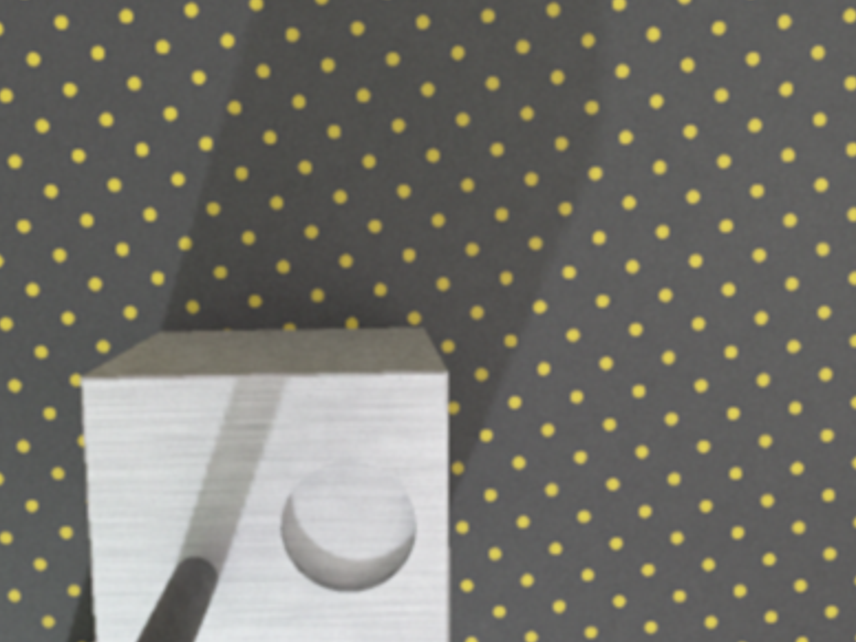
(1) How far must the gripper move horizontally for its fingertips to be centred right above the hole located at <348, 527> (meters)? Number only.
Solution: 0.004
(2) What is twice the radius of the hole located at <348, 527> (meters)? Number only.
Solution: 0.023
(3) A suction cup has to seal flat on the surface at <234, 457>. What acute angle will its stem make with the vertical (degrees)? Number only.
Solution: 0
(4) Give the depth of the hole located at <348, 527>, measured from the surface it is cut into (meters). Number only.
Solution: 0.004
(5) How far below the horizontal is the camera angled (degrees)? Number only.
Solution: 84
